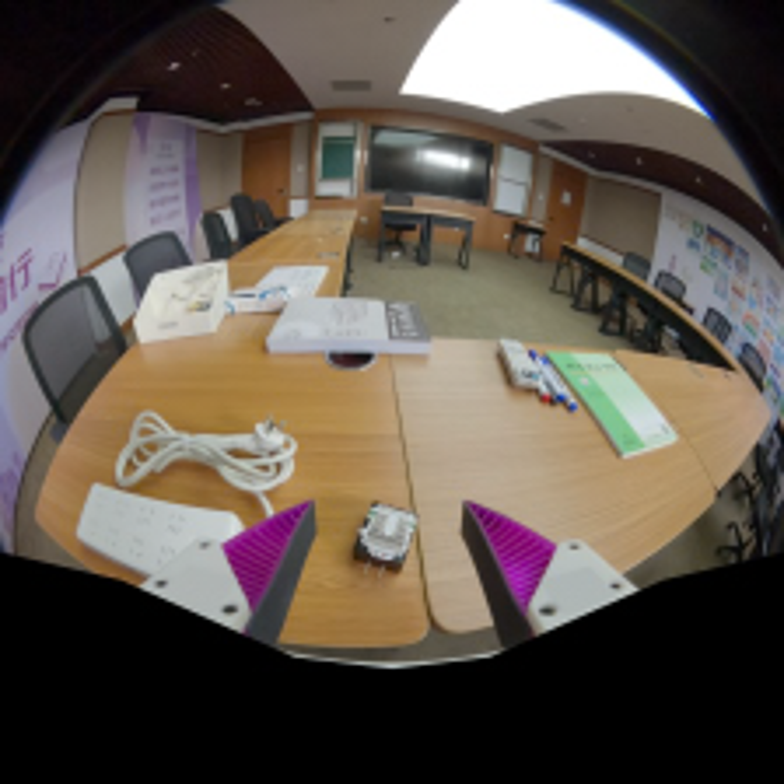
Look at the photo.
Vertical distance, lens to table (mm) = 274
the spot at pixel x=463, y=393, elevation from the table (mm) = 0
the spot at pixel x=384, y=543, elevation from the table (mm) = 27
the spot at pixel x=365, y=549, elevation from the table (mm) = 24
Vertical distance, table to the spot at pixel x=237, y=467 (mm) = 42
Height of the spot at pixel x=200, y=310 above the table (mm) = 51
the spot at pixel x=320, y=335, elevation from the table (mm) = 26
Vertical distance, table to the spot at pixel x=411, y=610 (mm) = 0
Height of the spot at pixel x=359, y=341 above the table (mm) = 20
